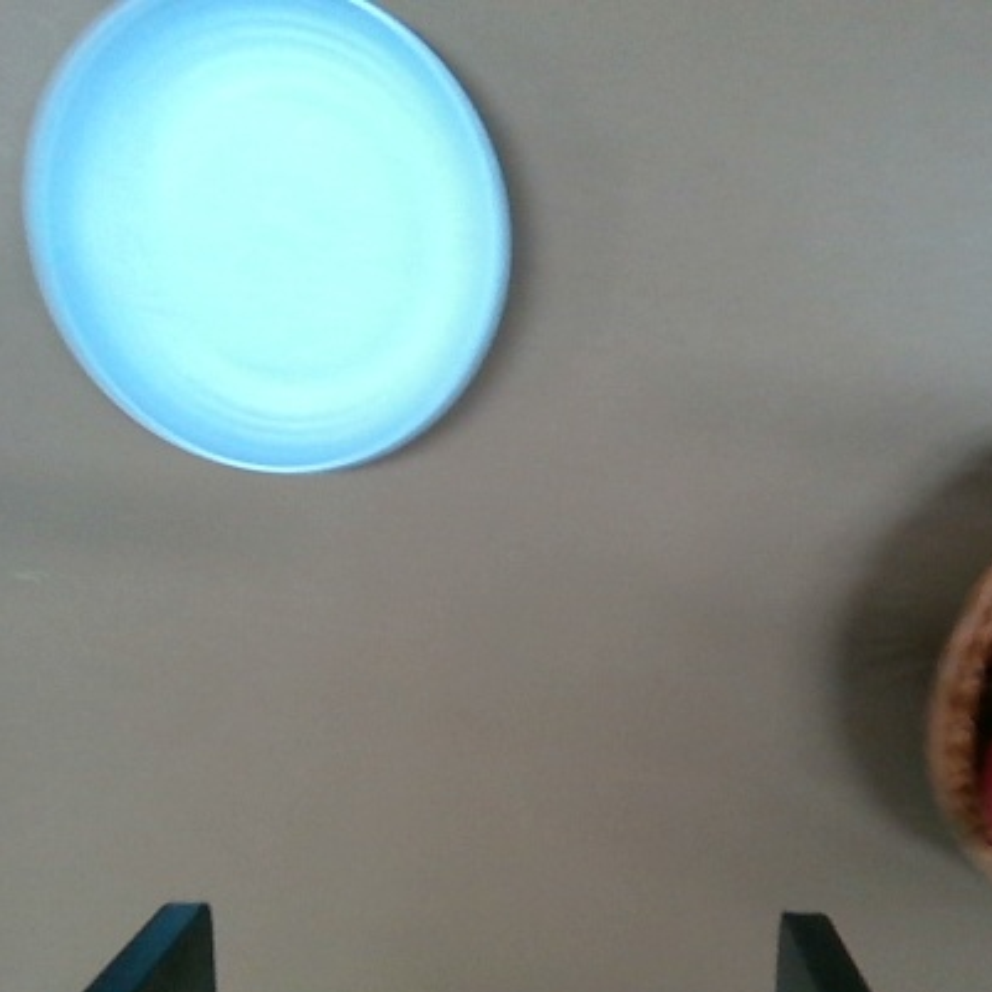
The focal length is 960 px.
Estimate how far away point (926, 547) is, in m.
0.470
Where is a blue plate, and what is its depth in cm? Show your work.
Position in the image: (270, 221)
Endpoints: (28, 236), (508, 236)
Apparent span = 508 - 28 = 480 px
Actual span ≈ 20.3 cm
Distance = focal length · actual span / apparent span = 960 · 20.3 / 480 = 40.6 cm
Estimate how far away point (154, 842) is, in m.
0.531
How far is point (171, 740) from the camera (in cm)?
50.9
